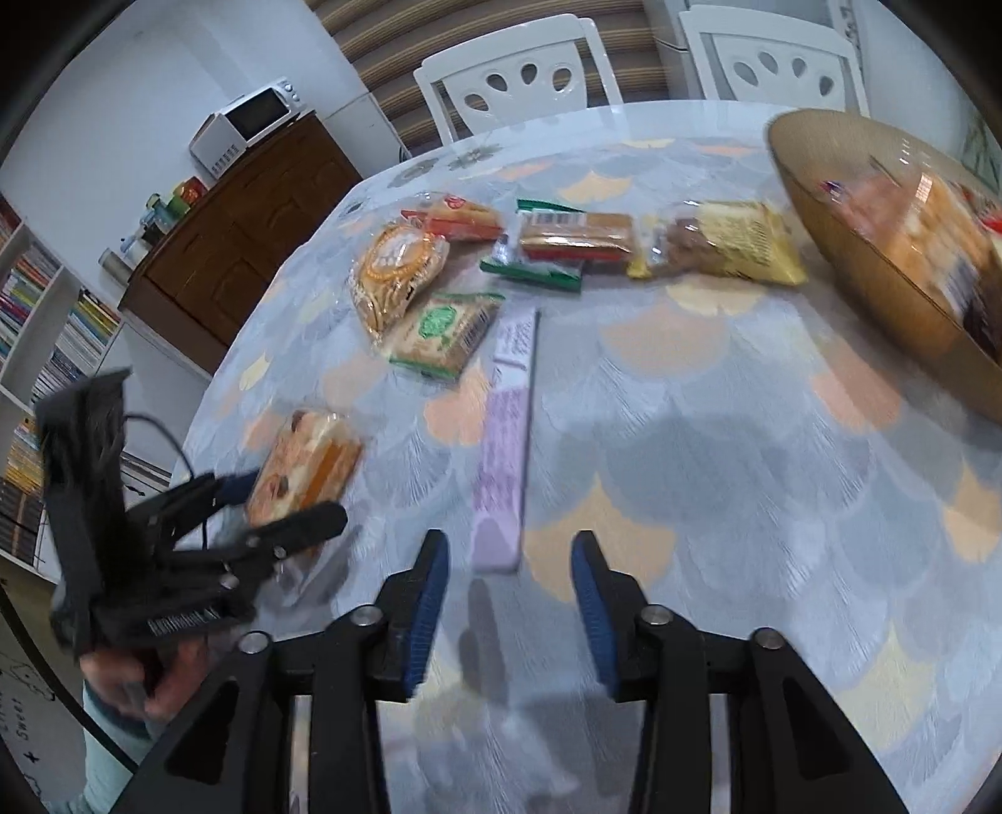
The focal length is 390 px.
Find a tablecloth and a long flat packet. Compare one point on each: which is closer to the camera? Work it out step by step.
Tablecloth: at (721, 439), depth ≈ 13.8 cm
Long flat packet: at (505, 451), depth ≈ 17.3 cm
Depths: 13.8 < 17.3
Closer: tablecloth
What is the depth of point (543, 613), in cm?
13.5
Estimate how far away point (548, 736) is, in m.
0.110
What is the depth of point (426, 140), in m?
1.433
